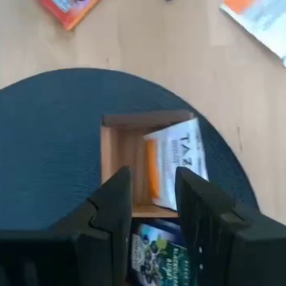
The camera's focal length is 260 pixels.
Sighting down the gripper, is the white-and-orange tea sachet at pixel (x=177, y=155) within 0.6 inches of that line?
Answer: No.
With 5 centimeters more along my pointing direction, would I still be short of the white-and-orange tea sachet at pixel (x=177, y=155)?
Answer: Yes.
